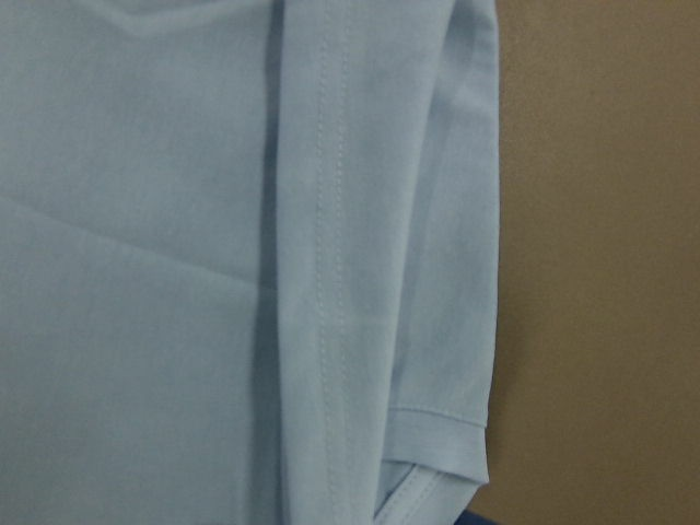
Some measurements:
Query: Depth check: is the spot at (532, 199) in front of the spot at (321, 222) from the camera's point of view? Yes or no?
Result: no
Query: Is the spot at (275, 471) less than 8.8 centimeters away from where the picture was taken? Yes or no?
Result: no
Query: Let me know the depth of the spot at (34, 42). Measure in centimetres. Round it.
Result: 14 centimeters
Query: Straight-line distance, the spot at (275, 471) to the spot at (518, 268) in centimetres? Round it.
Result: 10 centimeters
